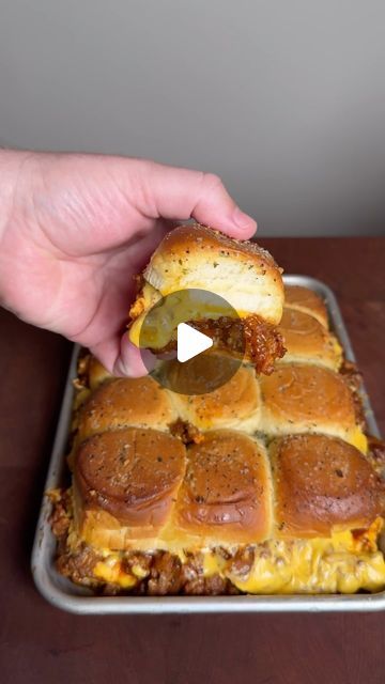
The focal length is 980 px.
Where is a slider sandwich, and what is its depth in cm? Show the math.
Position in the image: (224, 281)
Edges: (143, 273), (280, 317)
Size in the image = sqrt((280 - 143)^2 + (317 - 273)^2) = 144 px
Real size ≈ 6.3 cm
Depth = focal length * real size / size in the image = 980 * 6.3 / 144 = 42.9 cm
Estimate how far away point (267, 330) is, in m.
0.43
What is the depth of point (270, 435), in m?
0.49
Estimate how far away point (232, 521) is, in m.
0.45
